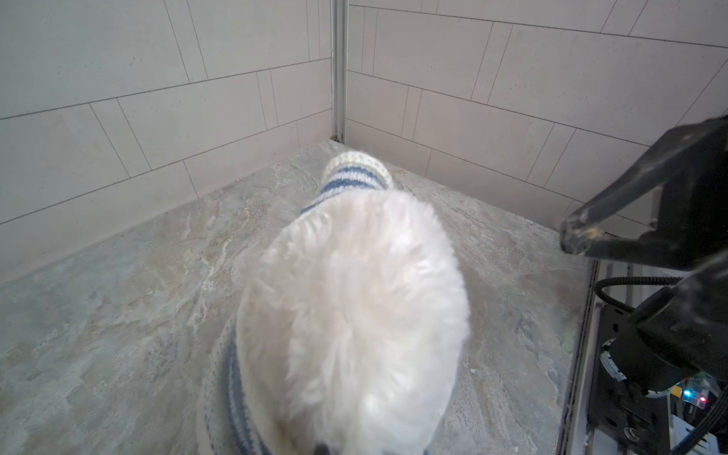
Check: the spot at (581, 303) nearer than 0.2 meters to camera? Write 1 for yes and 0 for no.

0

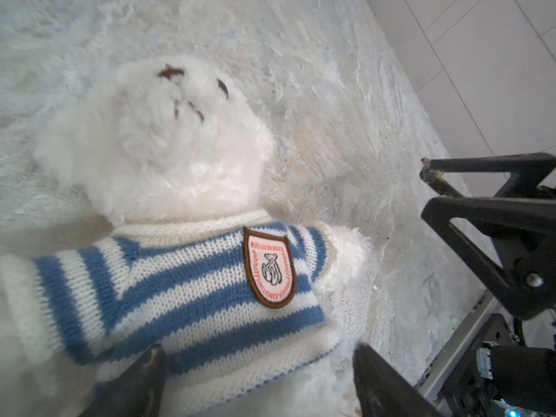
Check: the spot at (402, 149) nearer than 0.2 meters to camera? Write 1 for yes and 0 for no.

0

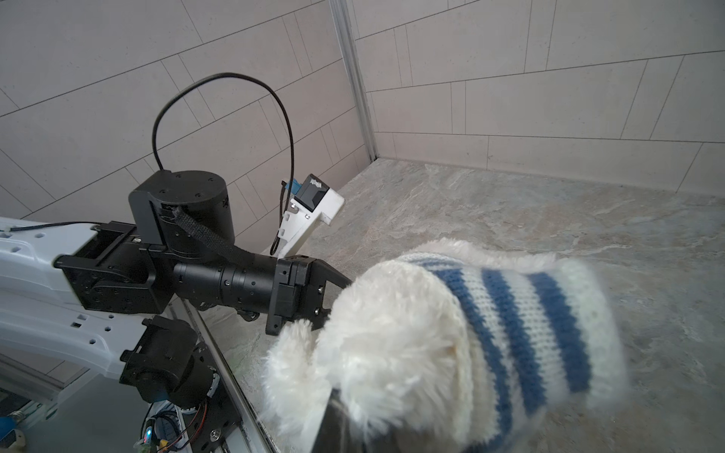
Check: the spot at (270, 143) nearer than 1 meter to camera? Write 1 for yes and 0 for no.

1

